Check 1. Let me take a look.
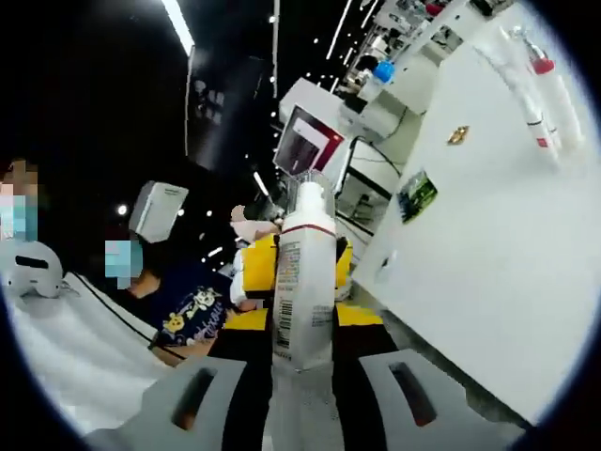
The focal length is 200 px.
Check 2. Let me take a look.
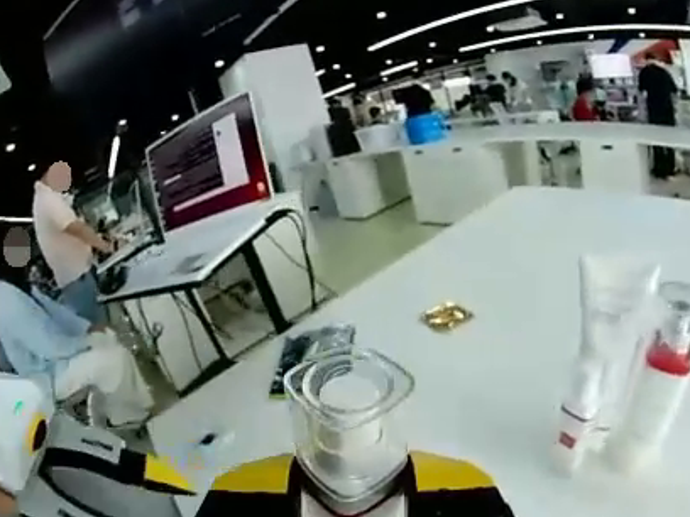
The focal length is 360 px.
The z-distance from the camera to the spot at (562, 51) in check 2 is 4132mm.
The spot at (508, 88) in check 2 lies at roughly 4932mm from the camera.
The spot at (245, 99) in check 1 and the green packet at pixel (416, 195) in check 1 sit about 621mm from each other.
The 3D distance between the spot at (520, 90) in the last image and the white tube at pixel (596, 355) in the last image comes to 6011mm.
